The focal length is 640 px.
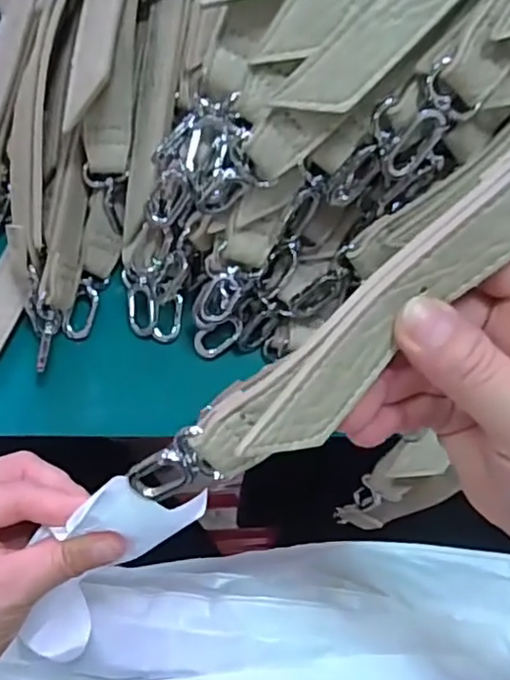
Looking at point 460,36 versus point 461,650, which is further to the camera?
point 461,650

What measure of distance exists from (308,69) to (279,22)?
22 mm

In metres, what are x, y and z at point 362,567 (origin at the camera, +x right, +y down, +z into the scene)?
(0.073, 0.155, 0.431)

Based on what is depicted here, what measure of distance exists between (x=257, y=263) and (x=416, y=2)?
11.1 cm

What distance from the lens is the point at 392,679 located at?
1.180 feet

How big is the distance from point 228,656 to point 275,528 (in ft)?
1.511

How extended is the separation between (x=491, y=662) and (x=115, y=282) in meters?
0.326

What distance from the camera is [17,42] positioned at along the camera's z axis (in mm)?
333

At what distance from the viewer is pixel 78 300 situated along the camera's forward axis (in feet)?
1.170

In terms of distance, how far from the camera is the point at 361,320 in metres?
0.196

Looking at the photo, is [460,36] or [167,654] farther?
[167,654]

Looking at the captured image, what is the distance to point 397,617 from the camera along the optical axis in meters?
0.394

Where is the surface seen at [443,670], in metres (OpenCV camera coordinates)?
(0.113, 0.197, 0.374)

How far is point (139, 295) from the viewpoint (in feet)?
1.160

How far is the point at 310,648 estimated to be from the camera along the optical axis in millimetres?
365

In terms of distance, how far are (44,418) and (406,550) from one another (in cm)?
27.8

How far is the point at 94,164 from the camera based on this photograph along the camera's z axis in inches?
13.11

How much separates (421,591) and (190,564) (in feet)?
0.507

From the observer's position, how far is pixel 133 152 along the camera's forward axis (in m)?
0.338

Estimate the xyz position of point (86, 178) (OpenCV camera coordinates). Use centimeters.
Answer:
(-8.8, -8.2, 33.9)

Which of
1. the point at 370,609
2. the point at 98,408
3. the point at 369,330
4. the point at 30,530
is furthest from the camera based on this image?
the point at 370,609

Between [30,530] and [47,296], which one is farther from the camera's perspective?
[47,296]

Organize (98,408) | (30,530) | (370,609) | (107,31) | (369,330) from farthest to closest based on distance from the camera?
(370,609) > (98,408) > (107,31) > (30,530) > (369,330)
